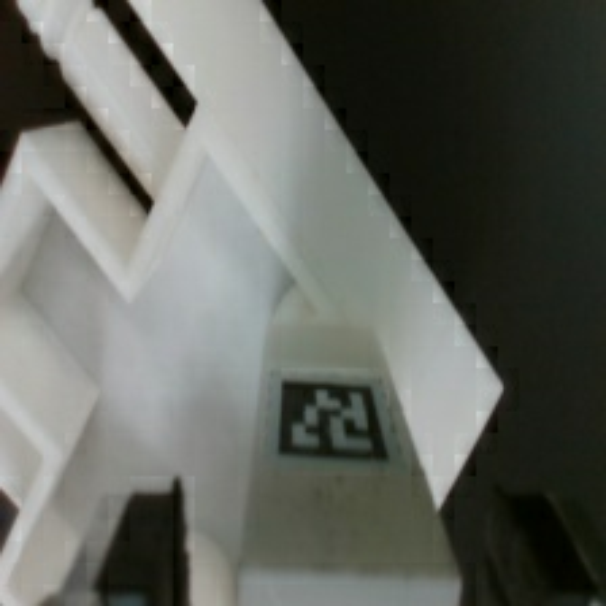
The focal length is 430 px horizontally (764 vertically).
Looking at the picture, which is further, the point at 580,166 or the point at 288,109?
the point at 580,166

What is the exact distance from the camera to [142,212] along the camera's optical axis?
14.0 cm

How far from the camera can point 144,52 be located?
13.1 cm

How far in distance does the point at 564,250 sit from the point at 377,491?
0.11 metres

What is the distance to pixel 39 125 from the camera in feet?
0.44

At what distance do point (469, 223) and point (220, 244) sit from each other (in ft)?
0.28

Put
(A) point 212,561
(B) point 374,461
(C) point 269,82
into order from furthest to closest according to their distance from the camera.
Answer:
(A) point 212,561, (C) point 269,82, (B) point 374,461

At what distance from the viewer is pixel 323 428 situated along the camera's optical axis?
3.31 inches

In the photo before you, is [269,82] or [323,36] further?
[323,36]

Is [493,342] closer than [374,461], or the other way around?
[374,461]

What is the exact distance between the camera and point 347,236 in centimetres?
11.5

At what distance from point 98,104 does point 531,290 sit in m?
0.14

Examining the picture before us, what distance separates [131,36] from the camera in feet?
0.43

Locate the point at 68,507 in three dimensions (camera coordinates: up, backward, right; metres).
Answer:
(-0.042, -0.151, -0.084)

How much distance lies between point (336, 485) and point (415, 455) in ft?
0.06

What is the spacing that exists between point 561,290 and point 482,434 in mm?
39

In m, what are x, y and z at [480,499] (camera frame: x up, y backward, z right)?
(-0.043, -0.162, 0.065)

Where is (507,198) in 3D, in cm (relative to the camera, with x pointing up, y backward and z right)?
(1.9, -14.6, 6.8)

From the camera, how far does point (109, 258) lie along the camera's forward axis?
0.375 ft

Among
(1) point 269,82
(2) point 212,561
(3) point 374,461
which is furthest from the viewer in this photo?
(2) point 212,561

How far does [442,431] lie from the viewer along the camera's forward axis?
12.5 cm

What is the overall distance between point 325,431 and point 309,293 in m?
0.04

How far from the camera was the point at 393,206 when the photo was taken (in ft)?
0.47
